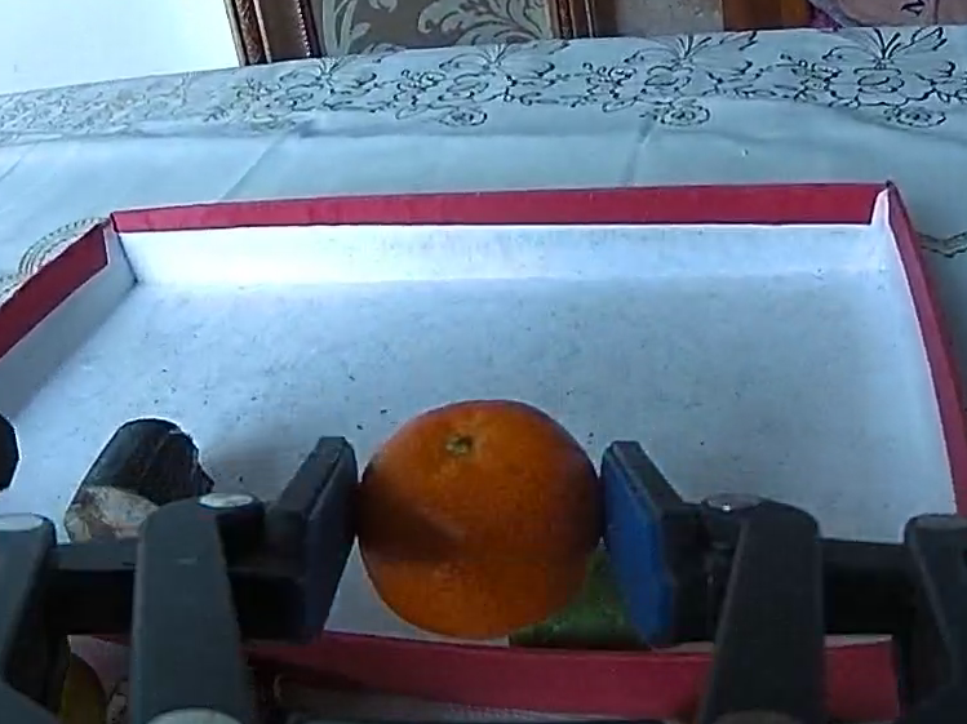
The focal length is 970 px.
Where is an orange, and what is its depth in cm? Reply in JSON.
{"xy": [479, 500], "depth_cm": 12.8}
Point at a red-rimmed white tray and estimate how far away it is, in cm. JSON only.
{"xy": [759, 336], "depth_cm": 29.9}
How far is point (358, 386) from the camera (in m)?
0.313
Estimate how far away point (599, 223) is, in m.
0.339
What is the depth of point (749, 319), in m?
0.309
